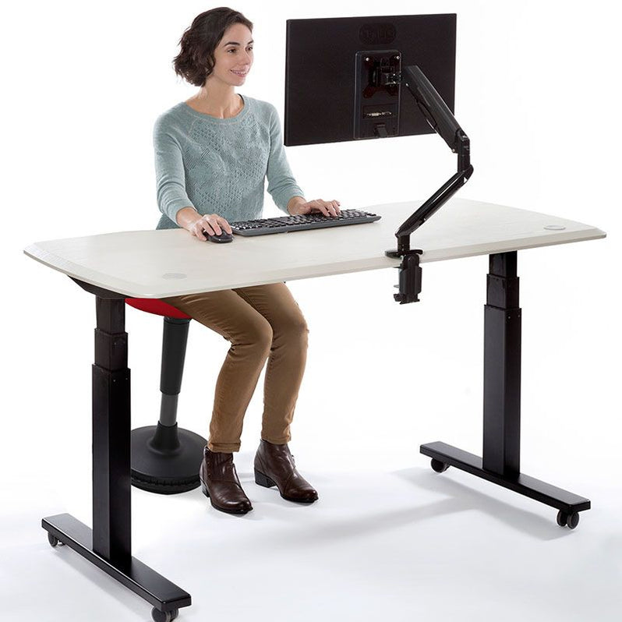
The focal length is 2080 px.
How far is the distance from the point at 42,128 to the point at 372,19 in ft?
9.36

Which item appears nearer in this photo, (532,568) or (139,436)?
(532,568)

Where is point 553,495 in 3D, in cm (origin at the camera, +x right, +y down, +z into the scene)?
(64, 49, 550)

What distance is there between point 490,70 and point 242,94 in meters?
2.82

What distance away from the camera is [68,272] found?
469 cm

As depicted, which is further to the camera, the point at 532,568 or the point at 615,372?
the point at 615,372

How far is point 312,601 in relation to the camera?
478 cm

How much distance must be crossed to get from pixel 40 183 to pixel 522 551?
122 inches

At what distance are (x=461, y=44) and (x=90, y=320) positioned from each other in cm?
193

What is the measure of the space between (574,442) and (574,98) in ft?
7.76

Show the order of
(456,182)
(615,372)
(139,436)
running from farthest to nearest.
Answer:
(615,372) > (139,436) > (456,182)

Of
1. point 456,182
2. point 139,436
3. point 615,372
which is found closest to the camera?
point 456,182

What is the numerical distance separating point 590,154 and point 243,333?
329 cm

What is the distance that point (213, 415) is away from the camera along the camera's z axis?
554 cm

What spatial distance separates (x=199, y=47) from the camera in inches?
217

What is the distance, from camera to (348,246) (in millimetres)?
4996

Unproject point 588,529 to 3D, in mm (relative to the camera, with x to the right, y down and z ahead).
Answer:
(719, 566, 5387)

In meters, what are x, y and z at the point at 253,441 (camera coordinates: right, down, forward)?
(-0.17, 0.40, 6.35)

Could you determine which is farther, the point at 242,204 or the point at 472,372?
the point at 472,372

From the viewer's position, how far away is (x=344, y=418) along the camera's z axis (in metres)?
6.63

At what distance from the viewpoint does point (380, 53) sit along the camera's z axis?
5058mm

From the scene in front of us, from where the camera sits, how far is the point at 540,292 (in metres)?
8.06

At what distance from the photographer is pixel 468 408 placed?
678cm
